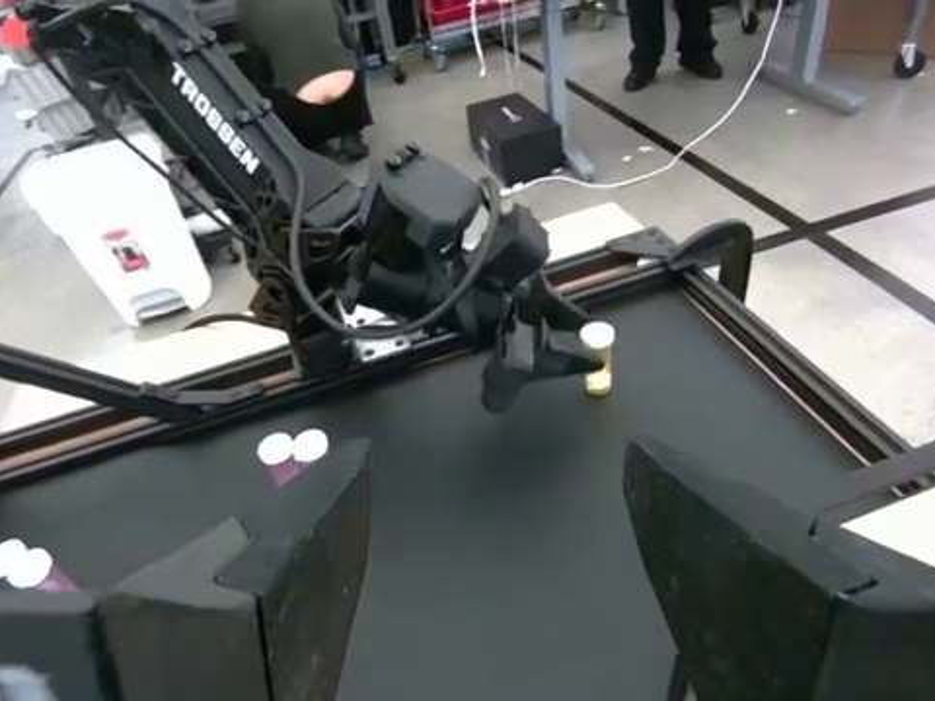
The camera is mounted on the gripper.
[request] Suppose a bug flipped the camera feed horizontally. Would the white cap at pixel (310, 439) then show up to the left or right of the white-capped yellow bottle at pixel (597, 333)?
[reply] right
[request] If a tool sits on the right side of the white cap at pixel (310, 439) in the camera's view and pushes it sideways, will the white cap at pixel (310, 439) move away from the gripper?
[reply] yes
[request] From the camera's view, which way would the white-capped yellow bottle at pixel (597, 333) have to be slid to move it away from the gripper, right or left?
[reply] right
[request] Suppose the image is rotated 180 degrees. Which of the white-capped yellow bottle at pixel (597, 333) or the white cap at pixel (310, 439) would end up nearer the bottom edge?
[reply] the white-capped yellow bottle
